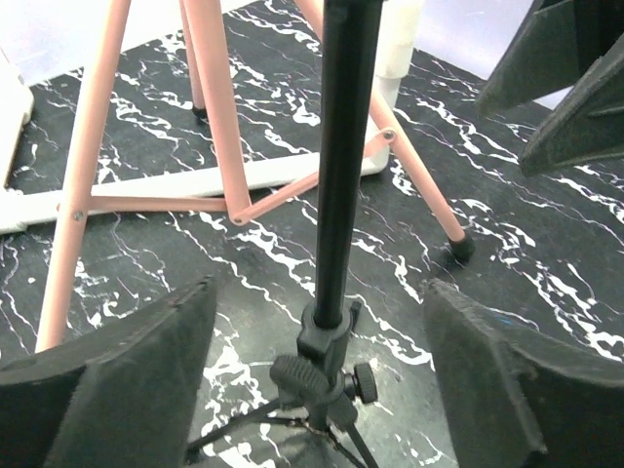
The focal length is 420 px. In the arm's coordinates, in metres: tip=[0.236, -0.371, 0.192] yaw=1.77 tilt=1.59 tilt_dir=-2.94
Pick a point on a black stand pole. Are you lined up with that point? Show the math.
Black stand pole: pixel (319, 389)
Where the gripper would land if it went straight down: (318, 288)
Offset right in the image ≈ 0.002 m
Offset up in the image ≈ -0.028 m
Image right, in the arm's axes = (cos(yaw), sin(yaw)) = (cos(1.77), sin(1.77)) = (-0.198, 0.980)
Image up, in the arm's axes = (-sin(yaw), cos(yaw)) = (-0.980, -0.198)
Move = offset right × image right + offset up × image up = 0.002 × (-0.198, 0.980) + (-0.028) × (-0.980, -0.198) = (0.027, 0.008) m
New position = tip + move = (0.236, -0.371) + (0.027, 0.008) = (0.263, -0.363) m
Distance to move = √(0.027² + 0.008²) = 0.028 m
Lined up (within 0.02 m)? 0.028 ≥ 0.02, so no
